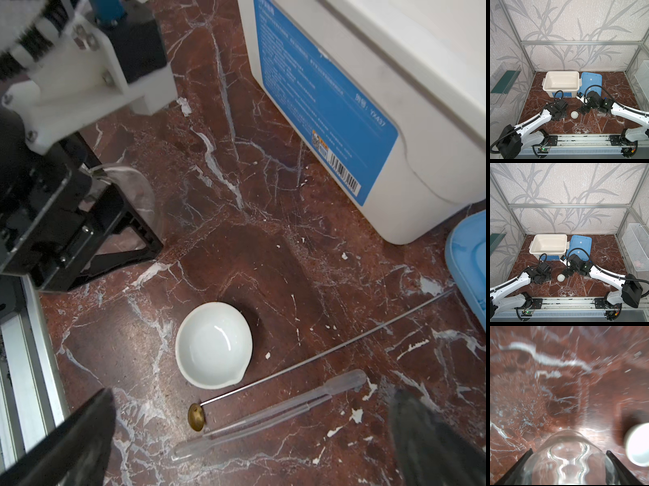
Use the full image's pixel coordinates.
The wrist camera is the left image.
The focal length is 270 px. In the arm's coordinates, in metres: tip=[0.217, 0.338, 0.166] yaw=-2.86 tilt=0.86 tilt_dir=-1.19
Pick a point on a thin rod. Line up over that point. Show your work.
Thin rod: at (335, 349)
Spot straight below the gripper: (267, 377)
Error right in the image ≈ 0.059 m
Error up in the image ≈ 0.020 m
Image right, in the arm's axes = (cos(yaw), sin(yaw)) = (cos(-2.86), sin(-2.86)) = (-0.961, -0.278)
Image up, in the arm's axes = (-sin(yaw), cos(yaw)) = (0.278, -0.961)
Move = error right * image right + error up * image up = 0.059 * (-0.961, -0.278) + 0.020 * (0.278, -0.961) = (-0.051, -0.036) m
Target = tip + move = (0.217, 0.338) + (-0.051, -0.036) = (0.166, 0.302) m
Distance to move = sqrt((-0.051)^2 + (-0.036)^2) = 0.062 m
Lined up already (within 0.02 m)? 0.062 >= 0.02, so no
